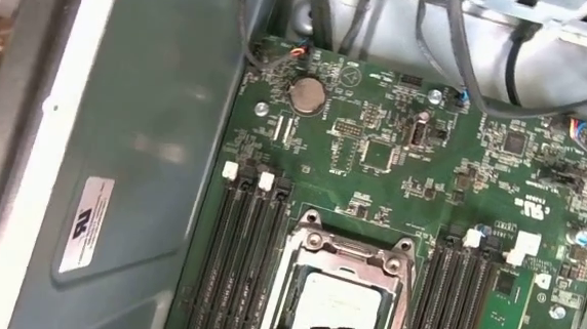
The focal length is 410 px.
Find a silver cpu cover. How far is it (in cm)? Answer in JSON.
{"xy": [335, 281], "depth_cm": 22.4}
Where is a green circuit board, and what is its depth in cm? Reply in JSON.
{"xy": [510, 176], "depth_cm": 23.3}
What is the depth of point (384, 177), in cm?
23.5
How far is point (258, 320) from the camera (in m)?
0.232
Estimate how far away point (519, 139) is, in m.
0.233
